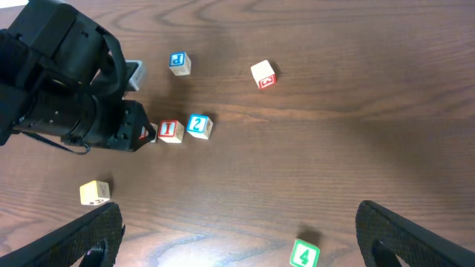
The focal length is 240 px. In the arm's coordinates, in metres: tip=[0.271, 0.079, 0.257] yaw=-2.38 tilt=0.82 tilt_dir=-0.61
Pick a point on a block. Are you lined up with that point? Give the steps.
Block: at (261, 70)
Where the gripper would land if it went straight down: (276, 225)
Gap right in the picture ≈ -0.008 m
Gap up in the picture ≈ 0.235 m
Picture right, in the arm's axes = (cos(yaw), sin(yaw)) = (cos(-2.38), sin(-2.38)) = (-0.724, -0.690)
Picture up, in the arm's axes = (-sin(yaw), cos(yaw)) = (0.690, -0.724)
Move = gap right · picture right + gap up · picture up = -0.008 · (-0.724, -0.690) + 0.235 · (0.690, -0.724) = (0.168, -0.165) m
New position = tip + move = (0.271, 0.079) + (0.168, -0.165) = (0.439, -0.086) m
Length of the move = √(0.168² + (-0.165)²) = 0.235 m
Lined up (within 0.02 m)? 0.235 ≥ 0.02, so no
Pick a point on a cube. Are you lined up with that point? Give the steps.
Cube: at (180, 62)
Where the gripper would land if it went straight down: (276, 225)
Gap right in the picture ≈ -0.149 m
Gap up in the picture ≈ 0.269 m
Picture right, in the arm's axes = (cos(yaw), sin(yaw)) = (cos(-2.38), sin(-2.38)) = (-0.724, -0.690)
Picture up, in the arm's axes = (-sin(yaw), cos(yaw)) = (0.690, -0.724)
Move = gap right · picture right + gap up · picture up = -0.149 · (-0.724, -0.690) + 0.269 · (0.690, -0.724) = (0.293, -0.092) m
New position = tip + move = (0.271, 0.079) + (0.293, -0.092) = (0.564, -0.013) m
Length of the move = √(0.293² + (-0.092)²) = 0.307 m
Lined up (within 0.02 m)? 0.307 ≥ 0.02, so no
